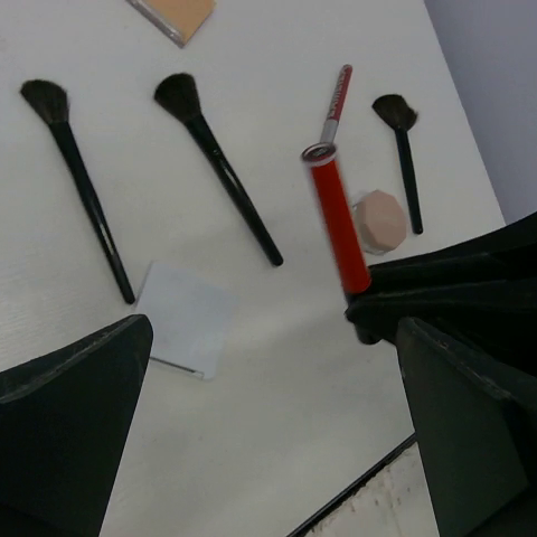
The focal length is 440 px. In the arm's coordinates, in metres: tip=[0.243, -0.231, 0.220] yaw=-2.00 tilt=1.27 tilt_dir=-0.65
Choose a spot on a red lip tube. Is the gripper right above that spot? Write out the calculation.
Red lip tube: pixel (320, 156)
Where the gripper would land: (113, 370)
Offset right in the image ~ 0.000 m
Offset up in the image ~ 0.054 m
Image right, in the arm's axes = (cos(yaw), sin(yaw)) = (cos(-2.00), sin(-2.00)) = (-0.416, -0.909)
Image up, in the arm's axes = (-sin(yaw), cos(yaw)) = (0.909, -0.416)
Move = offset right * image right + offset up * image up = 0.000 * (-0.416, -0.909) + 0.054 * (0.909, -0.416) = (0.049, -0.022) m
New position = tip + move = (0.243, -0.231) + (0.049, -0.022) = (0.292, -0.253) m
Length of the move = sqrt(0.049**2 + (-0.022)**2) = 0.054 m
Lined up (within 0.02 m)? 0.054 >= 0.02, so no
